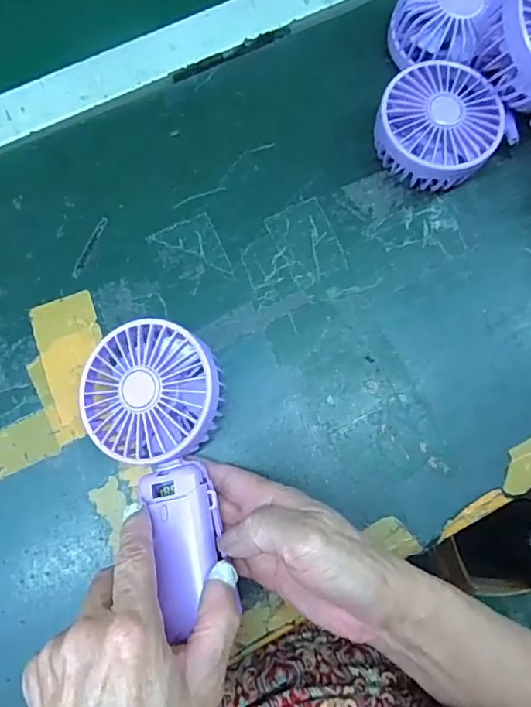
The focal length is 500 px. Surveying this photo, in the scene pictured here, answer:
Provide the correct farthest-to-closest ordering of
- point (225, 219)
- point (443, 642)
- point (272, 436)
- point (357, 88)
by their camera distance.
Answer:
point (357, 88) → point (225, 219) → point (272, 436) → point (443, 642)

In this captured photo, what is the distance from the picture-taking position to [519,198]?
0.395m

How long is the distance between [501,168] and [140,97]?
0.290 metres

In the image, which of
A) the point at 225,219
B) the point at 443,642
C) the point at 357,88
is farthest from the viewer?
the point at 357,88

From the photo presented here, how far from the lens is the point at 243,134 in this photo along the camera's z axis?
39.8 centimetres

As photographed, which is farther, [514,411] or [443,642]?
[514,411]

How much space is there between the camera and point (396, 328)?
1.194 feet

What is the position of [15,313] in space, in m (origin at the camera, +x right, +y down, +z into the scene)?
(-0.179, -0.029, 0.360)

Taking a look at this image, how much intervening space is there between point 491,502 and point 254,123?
33.3 cm

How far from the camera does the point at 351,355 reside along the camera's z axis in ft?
1.175

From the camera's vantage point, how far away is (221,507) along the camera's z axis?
0.995ft

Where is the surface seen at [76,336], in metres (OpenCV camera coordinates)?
(-0.134, -0.012, 0.357)

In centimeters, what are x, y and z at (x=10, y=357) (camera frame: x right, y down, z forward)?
(-17.9, 0.3, 35.2)

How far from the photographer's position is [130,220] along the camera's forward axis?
377 mm

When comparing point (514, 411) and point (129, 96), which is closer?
point (514, 411)

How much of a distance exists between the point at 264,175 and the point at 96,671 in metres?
0.332

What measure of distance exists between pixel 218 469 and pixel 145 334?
9.4 centimetres

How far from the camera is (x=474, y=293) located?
0.371 m

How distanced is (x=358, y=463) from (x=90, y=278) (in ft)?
0.763

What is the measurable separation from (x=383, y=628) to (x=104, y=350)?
22.2 cm

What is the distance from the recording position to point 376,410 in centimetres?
35.0

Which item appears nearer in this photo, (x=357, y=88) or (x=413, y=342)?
(x=413, y=342)

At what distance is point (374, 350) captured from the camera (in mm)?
359
